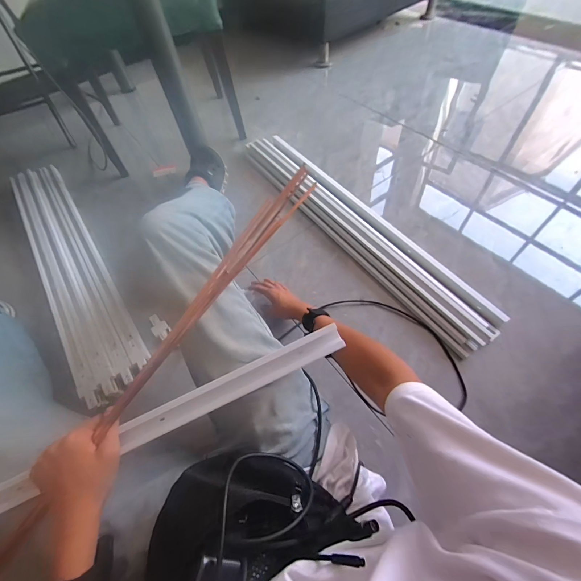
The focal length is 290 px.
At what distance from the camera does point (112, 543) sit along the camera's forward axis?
36.4 centimetres

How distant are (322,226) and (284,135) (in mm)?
494

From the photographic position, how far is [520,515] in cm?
18.7

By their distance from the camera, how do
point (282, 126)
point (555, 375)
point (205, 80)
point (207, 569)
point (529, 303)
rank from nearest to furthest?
point (207, 569)
point (555, 375)
point (529, 303)
point (282, 126)
point (205, 80)

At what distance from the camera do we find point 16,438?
0.44 metres

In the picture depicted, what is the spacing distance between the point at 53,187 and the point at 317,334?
113.3cm

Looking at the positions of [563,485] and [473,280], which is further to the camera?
[473,280]

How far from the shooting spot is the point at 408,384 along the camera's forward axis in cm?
34.9

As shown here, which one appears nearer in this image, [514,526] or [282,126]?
[514,526]

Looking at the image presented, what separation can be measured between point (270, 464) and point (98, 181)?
114.2 centimetres

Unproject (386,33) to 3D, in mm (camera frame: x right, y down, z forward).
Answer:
(531, -1427, 1615)

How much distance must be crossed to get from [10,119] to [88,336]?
1.45 meters

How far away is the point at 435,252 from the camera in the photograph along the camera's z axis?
0.78 m

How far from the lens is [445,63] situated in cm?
132.2

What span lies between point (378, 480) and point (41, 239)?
1.04 meters

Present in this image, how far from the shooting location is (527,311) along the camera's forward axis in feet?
2.03

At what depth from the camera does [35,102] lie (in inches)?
54.50

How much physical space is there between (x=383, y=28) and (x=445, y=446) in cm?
205.9

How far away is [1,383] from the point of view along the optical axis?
0.48m

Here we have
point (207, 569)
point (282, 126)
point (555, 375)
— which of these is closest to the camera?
point (207, 569)

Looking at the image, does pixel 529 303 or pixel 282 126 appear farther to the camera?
pixel 282 126

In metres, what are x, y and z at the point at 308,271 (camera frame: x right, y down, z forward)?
(0.046, -0.048, 0.755)

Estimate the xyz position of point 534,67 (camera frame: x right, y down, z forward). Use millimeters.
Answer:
(1010, -923, 1202)
